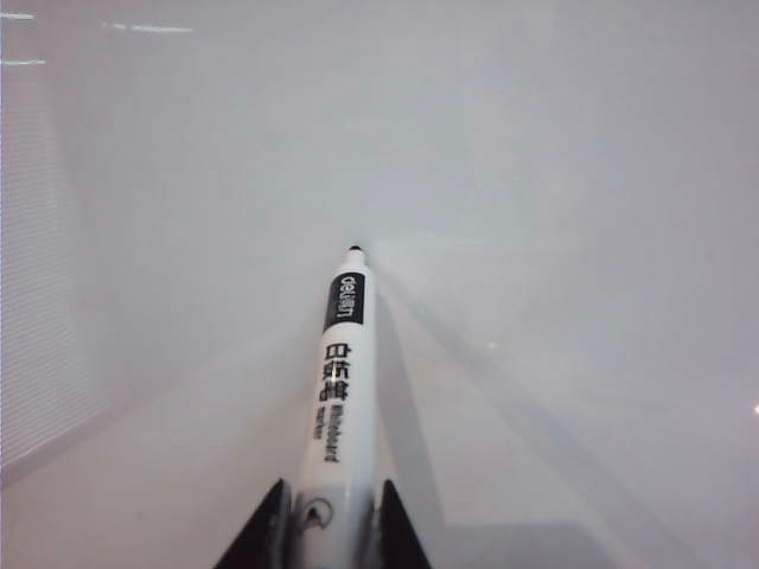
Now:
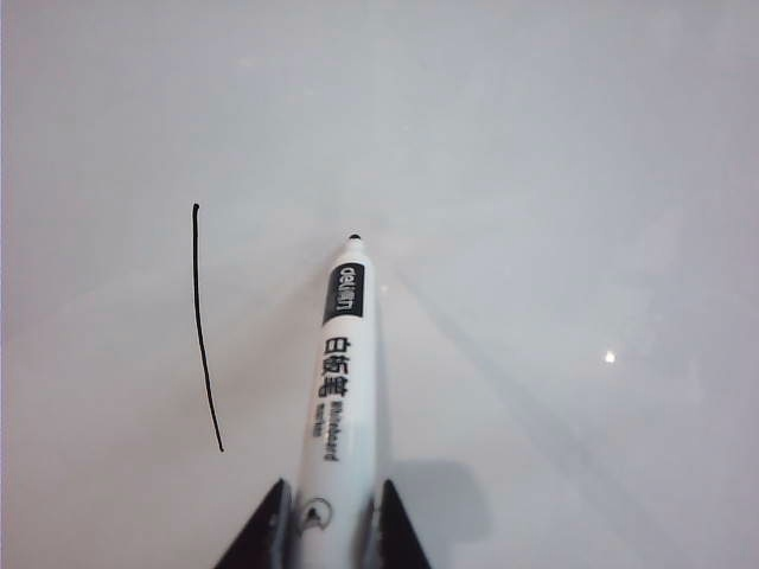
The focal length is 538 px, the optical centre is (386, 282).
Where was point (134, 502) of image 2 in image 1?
out of view
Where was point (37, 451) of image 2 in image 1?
[171, 524]
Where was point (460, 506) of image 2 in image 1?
out of view
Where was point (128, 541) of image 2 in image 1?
out of view
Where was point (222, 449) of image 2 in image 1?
hidden
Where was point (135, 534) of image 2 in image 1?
out of view
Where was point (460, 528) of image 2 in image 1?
out of view
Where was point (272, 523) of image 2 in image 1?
on the gripper
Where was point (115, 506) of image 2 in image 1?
out of view
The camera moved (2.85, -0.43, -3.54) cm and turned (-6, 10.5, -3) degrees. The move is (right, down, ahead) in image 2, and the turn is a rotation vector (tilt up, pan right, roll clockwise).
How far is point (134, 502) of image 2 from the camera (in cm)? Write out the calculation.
Match in image 1: out of view, so can't triangulate
Depth ≈ 32.3 cm
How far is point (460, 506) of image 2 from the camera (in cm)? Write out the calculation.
Match in image 1: out of view, so can't triangulate
Depth ≈ 23.7 cm
